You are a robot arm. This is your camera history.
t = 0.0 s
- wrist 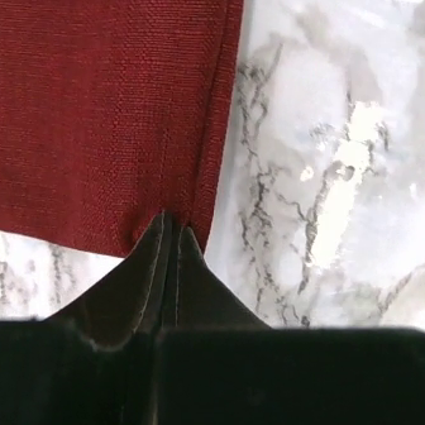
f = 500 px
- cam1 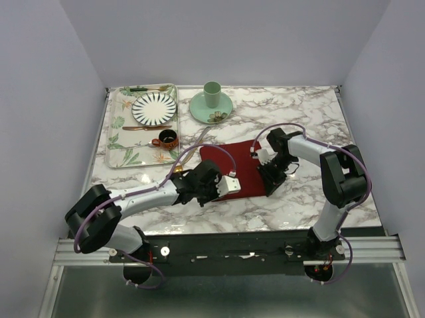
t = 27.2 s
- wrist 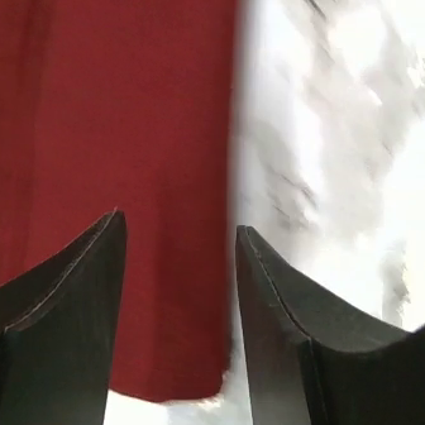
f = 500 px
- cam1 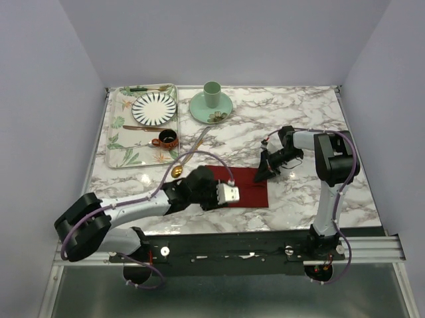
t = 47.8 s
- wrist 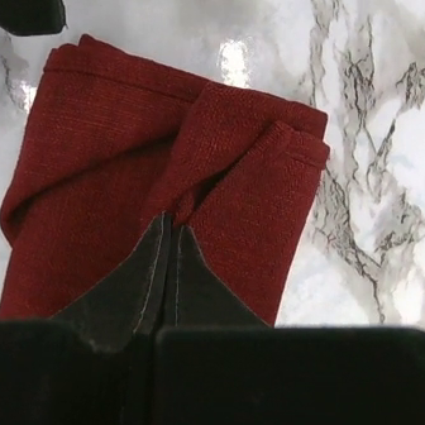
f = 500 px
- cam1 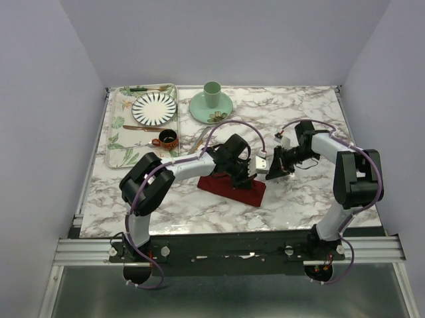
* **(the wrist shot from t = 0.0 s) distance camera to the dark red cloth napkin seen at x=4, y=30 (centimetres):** 17
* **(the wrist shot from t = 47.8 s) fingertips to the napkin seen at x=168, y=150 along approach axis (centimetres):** 4
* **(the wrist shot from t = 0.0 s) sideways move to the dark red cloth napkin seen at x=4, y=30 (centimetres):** 6 to the left
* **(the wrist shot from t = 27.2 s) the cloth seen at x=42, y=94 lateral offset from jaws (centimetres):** 5 to the left
